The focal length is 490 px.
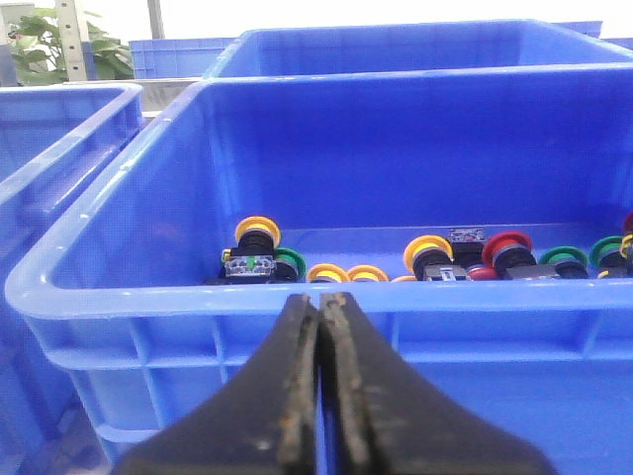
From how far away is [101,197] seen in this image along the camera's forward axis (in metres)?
0.246

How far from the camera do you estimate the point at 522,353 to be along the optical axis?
0.179m

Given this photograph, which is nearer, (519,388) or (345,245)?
(519,388)

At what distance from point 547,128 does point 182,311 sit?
0.404 m

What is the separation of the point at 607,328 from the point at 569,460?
8.2 cm

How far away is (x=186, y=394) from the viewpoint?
0.648 feet

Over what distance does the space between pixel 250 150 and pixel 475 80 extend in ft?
0.706

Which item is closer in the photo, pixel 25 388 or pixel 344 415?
pixel 344 415

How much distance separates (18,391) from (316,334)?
243 millimetres

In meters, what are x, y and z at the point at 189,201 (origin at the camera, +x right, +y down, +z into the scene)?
(-0.101, -0.013, 0.386)

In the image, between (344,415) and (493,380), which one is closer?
(344,415)

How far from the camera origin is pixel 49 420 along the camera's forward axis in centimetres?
29.3

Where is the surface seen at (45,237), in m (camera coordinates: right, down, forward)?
(-0.116, 0.009, 0.210)

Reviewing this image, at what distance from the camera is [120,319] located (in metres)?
0.177

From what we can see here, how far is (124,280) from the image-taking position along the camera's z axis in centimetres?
25.9

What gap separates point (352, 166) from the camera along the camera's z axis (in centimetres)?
47.1

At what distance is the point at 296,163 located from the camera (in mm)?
472

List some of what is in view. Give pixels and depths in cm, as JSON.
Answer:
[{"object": "red button", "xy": [506, 240], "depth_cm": 39.8}, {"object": "yellow button", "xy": [257, 224], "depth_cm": 42.6}, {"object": "crate", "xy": [138, 297], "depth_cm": 17.3}]
